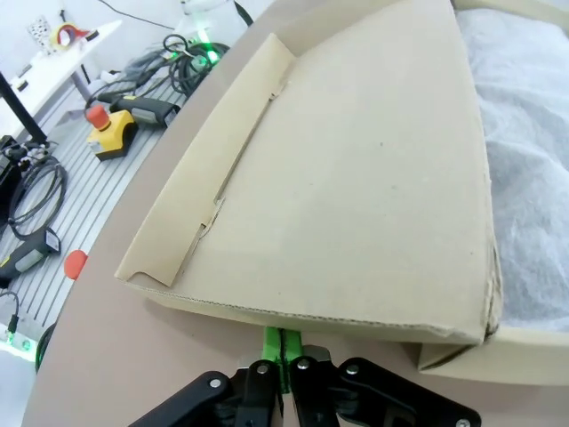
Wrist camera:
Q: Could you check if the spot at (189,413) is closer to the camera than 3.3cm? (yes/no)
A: No
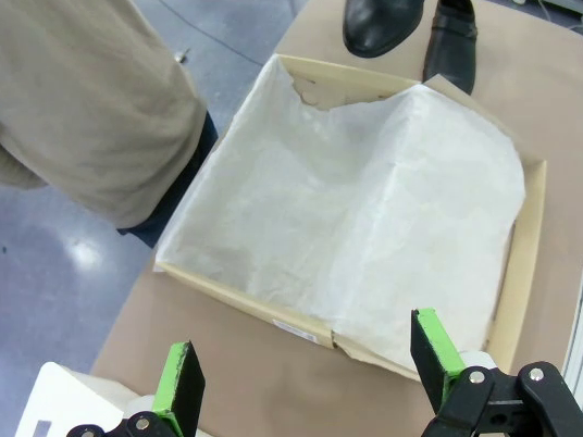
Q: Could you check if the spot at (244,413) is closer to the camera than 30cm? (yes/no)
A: No
